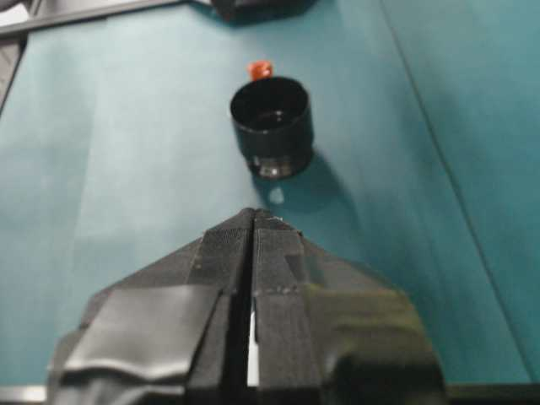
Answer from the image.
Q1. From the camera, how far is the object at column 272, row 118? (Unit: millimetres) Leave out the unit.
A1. 513

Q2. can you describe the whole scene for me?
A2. a dark, cup-like container stands on a teal surface with a small orange thing just behind it. the gripper's dark fingers reach in from the bottom of the view, pointing toward the container. part of another dark object shows at the top edge.

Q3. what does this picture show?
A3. it shows a gripper's dark fingers pointing toward a black cup-like container on a teal surface.

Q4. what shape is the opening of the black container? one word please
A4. round

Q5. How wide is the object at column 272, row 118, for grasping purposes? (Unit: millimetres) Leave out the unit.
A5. 66

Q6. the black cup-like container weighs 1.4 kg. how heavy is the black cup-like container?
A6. the black cup-like container weighs 1.4 kg.

